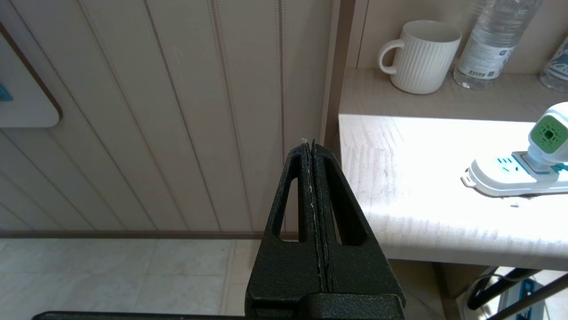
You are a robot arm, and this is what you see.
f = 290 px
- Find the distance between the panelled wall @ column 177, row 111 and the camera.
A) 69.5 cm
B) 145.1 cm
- A
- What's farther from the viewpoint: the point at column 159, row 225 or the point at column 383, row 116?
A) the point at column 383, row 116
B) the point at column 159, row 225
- B
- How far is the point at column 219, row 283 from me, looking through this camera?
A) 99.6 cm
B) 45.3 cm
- A
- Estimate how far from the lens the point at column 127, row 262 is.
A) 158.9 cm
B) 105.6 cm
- B
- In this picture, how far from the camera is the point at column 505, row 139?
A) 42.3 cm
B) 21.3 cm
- A
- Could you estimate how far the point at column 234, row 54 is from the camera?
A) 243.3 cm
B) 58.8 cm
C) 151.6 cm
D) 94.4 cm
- B
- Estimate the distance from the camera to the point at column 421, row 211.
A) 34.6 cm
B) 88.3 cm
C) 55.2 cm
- A
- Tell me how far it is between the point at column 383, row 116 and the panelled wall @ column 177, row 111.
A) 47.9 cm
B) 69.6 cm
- A
